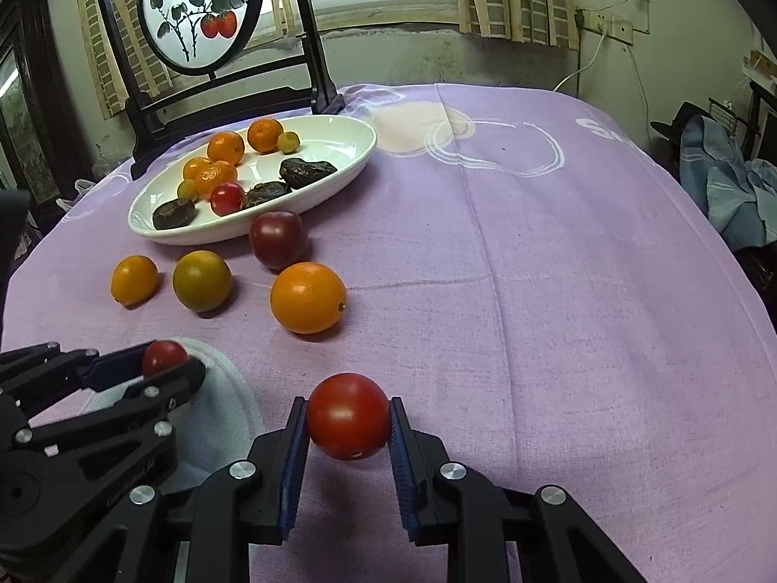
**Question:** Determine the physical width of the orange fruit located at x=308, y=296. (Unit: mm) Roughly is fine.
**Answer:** About 39 mm.

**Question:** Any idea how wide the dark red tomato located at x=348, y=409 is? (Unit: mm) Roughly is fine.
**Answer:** About 27 mm.

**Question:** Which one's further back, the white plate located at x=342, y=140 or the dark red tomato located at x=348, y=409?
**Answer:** The white plate.

